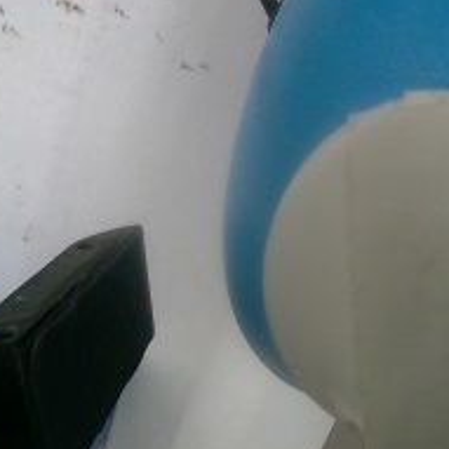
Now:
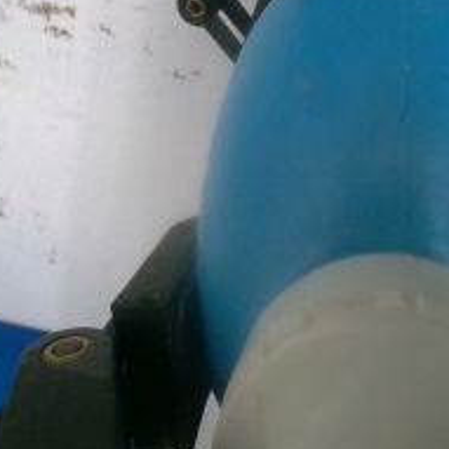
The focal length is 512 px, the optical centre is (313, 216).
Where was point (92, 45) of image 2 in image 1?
[104, 25]
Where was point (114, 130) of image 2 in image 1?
[112, 112]
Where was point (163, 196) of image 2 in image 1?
[152, 185]
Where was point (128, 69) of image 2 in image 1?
[136, 53]
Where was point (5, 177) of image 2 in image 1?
out of view
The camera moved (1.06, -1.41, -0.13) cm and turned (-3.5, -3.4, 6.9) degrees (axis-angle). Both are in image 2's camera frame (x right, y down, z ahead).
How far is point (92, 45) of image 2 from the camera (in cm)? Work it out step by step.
Same point in image 1: (104, 25)
Lens distortion: small
Without the rotation = (104, 25) rotated by (3.5, 3.4, -6.9) degrees = (111, 19)
Disparity in y = 19 - 45 = -26 px
Pixels from centre = 19 - 216 = -197 px
Depth = (focal length · move down - pixels from centre · move ahead) / disparity = (512 · (-1.41) - (-197) · (-0.13)) / (-26) = (-721.92 - 25.61) / (-26) = -747.53 / (-26) = 28.8 cm
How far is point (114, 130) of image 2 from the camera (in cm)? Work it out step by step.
Same point in image 1: (112, 112)
Lens distortion: small
Without the rotation = (112, 112) rotated by (3.5, 3.4, -6.9) degrees = (131, 105)
Disparity in y = 105 - 130 = -25 px
Pixels from centre = 105 - 216 = -111 px
Depth = (focal length · move down - pixels from centre · move ahead) / disparity = (512 · (-1.41) - (-111) · (-0.13)) / (-25) = (-721.92 - 14.43) / (-25) = -736.35 / (-25) = 29.5 cm
